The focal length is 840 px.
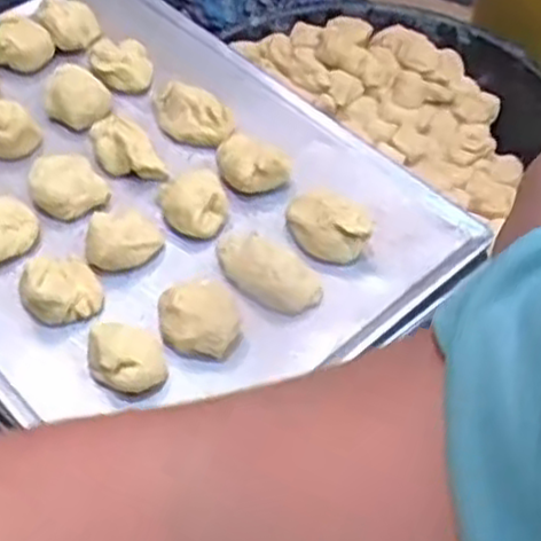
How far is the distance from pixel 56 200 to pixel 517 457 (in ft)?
1.531

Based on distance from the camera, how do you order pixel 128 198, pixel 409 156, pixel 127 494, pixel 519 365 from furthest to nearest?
pixel 409 156 → pixel 128 198 → pixel 127 494 → pixel 519 365

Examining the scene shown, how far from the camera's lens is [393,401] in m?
0.229

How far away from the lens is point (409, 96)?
47.04 inches

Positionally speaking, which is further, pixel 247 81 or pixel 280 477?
pixel 247 81

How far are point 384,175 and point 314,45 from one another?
64.3cm

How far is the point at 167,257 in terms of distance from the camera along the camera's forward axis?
59.5cm

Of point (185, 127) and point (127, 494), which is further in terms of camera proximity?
point (185, 127)

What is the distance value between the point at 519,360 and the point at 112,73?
21.85 inches

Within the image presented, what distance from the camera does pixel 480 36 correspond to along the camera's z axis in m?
1.220

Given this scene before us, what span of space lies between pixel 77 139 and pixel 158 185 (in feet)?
0.276

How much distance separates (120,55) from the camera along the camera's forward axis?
70.1 centimetres

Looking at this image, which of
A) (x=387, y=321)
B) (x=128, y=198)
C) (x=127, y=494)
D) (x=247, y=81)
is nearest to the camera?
(x=127, y=494)

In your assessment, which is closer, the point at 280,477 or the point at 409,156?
the point at 280,477

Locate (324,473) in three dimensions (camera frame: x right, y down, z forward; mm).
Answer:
(15, 55, 224)

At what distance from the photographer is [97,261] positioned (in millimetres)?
574

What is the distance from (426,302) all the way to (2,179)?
13.19 inches

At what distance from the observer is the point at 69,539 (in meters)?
0.231

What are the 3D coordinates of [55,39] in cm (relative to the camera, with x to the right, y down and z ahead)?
(-18.4, -19.6, 72.6)

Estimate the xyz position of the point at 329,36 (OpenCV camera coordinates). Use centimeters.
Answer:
(8.4, -33.4, 122.5)

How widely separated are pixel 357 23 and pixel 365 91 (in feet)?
0.430

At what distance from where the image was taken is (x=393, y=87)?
3.903ft

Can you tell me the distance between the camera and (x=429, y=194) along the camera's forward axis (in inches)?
24.55
